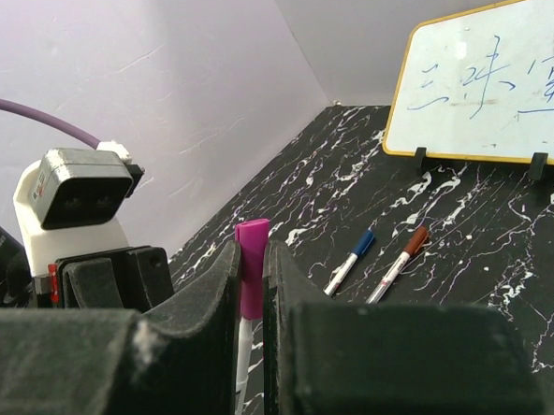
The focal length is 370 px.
[request] What's the distance from my viewpoint to the surface at (66, 287)? (in centimetres)
[reply] 18.4
[request] Is the surface at (411, 104) further away from the camera than the surface at (111, 14)? Yes or no?
[reply] No.
[request] I'd like to know the distance between the surface at (411, 104) and the surface at (545, 150). (in centimetres)
[reply] 19.9
[request] For this image, determine the depth of the surface at (316, 35). (in centimetres)
[reply] 77.7
